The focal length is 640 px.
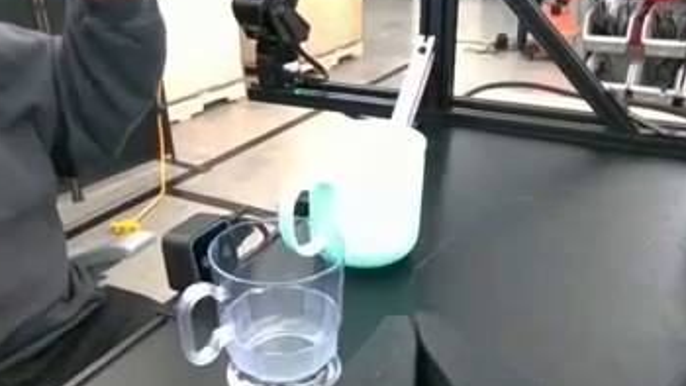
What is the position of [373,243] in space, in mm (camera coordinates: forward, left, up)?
(459, -22, -37)

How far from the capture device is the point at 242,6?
0.81 metres

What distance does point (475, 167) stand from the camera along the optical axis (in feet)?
2.15

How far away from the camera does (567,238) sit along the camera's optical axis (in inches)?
20.18

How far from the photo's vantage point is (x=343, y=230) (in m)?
0.45

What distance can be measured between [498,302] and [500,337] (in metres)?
0.04

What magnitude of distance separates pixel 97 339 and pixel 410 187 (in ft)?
1.69

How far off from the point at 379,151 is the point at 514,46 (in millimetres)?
4197

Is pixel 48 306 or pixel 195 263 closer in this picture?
pixel 195 263

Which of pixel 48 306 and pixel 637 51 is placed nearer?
pixel 48 306

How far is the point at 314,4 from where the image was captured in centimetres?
367.5

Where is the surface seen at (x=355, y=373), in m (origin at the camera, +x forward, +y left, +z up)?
(0.079, -0.002, -0.023)

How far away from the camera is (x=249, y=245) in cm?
51.5

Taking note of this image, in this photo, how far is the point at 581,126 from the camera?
712mm

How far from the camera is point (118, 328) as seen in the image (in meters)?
0.81

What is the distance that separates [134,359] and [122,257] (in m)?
0.64

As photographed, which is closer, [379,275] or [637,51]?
[379,275]
